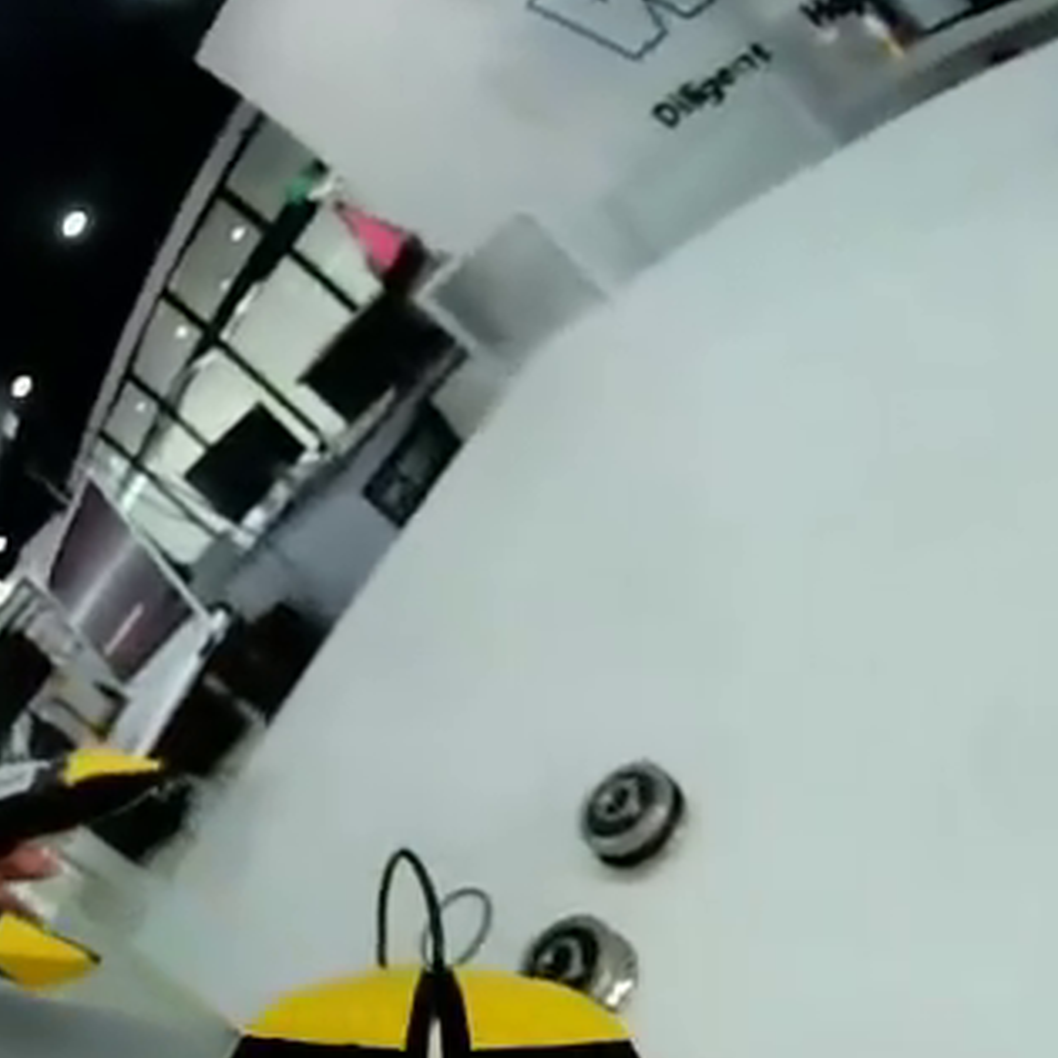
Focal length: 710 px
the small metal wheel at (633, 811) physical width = 4.1 cm.
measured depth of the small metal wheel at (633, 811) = 25.3 cm.
